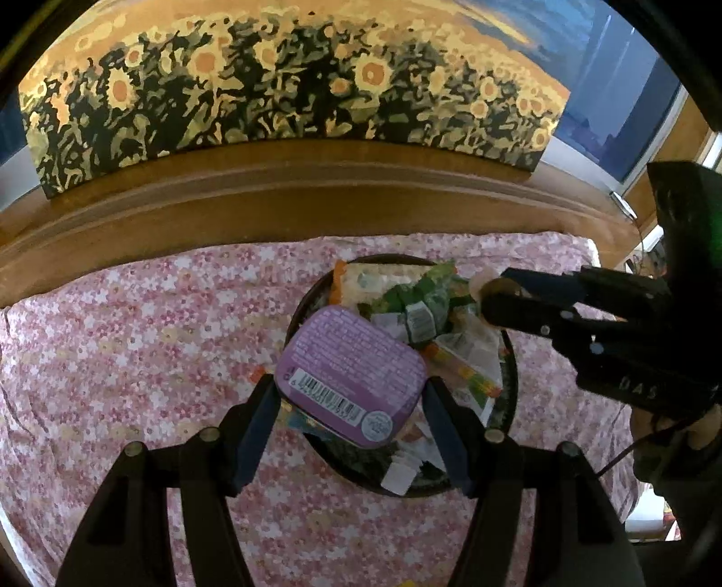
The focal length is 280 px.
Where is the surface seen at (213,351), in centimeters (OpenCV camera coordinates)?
(-9.0, 2.9, 16.5)

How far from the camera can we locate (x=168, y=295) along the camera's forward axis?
166 mm

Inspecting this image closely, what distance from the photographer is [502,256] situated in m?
0.247

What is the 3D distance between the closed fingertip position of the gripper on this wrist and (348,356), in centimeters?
2.6

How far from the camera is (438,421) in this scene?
94 mm

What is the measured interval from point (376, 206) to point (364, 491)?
195mm

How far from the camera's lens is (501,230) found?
0.256 metres

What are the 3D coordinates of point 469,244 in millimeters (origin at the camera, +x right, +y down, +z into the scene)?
(114, -60, 239)

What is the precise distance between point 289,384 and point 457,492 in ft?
0.472

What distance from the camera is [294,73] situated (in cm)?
12.9

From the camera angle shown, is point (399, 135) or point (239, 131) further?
point (399, 135)

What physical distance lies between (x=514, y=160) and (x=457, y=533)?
0.343 metres

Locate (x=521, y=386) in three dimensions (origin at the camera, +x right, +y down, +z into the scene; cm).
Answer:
(14.7, 6.7, 19.5)

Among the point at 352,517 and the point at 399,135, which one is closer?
the point at 352,517

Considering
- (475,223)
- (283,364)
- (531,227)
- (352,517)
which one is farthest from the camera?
(531,227)

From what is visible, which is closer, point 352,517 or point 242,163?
point 352,517

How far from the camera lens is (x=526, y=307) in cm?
11.9

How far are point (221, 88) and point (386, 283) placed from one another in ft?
0.578

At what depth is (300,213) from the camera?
18.3 centimetres

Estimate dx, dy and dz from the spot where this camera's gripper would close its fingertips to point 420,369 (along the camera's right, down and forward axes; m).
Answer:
(0.030, -0.009, -0.020)

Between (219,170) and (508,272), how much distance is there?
0.657 feet

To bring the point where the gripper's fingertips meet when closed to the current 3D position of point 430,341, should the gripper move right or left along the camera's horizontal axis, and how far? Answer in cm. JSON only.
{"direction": "right", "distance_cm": 4.7}

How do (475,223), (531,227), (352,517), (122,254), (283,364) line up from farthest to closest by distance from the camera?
(531,227) > (475,223) > (122,254) > (352,517) > (283,364)

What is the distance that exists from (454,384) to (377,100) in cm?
20.3

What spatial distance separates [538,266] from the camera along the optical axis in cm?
25.8

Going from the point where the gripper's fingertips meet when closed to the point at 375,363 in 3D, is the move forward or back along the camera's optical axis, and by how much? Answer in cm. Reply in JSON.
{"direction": "back", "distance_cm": 2.2}

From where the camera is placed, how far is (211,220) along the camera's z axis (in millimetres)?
163
